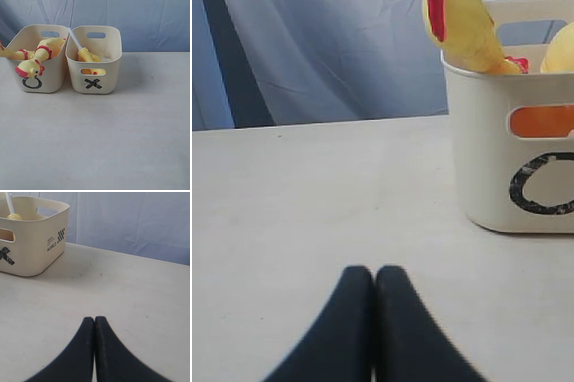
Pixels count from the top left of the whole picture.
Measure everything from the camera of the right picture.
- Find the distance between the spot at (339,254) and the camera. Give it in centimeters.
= 46
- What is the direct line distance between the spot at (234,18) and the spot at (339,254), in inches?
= 23
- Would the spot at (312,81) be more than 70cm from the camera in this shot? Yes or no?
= Yes
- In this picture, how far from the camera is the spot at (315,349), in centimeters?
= 8
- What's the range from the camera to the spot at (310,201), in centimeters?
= 53
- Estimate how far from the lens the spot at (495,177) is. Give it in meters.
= 0.43
